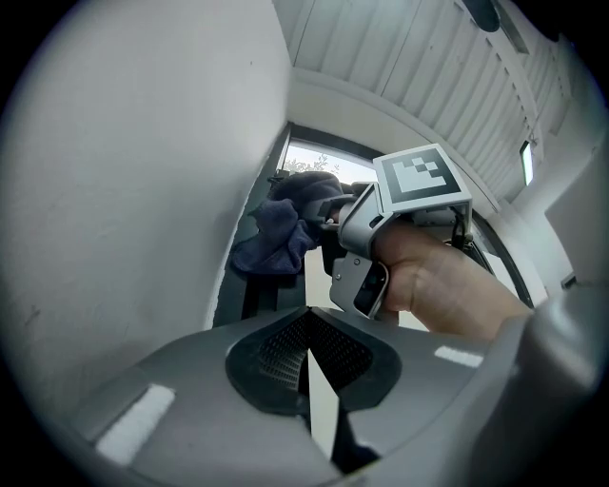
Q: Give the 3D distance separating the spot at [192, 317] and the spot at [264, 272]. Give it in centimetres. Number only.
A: 8.3
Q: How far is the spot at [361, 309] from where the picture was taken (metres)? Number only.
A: 0.112
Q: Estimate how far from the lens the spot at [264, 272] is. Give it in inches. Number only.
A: 6.1
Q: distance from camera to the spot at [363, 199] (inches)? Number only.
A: 4.6
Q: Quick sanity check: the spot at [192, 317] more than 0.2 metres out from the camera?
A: No.
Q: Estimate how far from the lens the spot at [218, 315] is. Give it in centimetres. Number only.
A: 11.5
